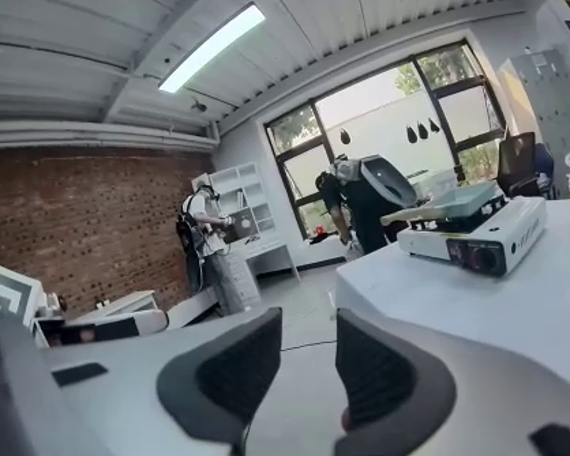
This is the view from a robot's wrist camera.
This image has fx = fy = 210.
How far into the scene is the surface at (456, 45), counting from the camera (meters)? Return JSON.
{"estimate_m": 1.74}
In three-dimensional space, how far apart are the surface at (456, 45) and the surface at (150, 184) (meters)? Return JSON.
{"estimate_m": 4.99}
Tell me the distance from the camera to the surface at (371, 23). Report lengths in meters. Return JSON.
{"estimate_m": 1.75}
